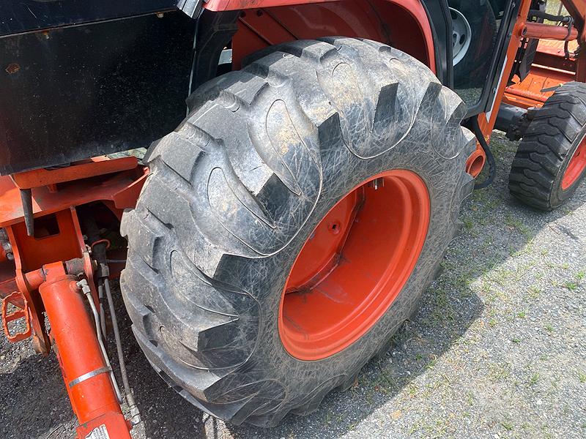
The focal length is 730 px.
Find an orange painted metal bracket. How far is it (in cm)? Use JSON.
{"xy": [72, 172], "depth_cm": 211.7}
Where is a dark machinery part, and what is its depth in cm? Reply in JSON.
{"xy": [28, 210], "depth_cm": 204.5}
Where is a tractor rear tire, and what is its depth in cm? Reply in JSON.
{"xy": [276, 207], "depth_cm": 180.6}
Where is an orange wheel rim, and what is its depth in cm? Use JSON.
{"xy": [354, 265], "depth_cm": 251.5}
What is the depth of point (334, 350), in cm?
231.3
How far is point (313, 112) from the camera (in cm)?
181.5
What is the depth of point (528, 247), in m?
3.223
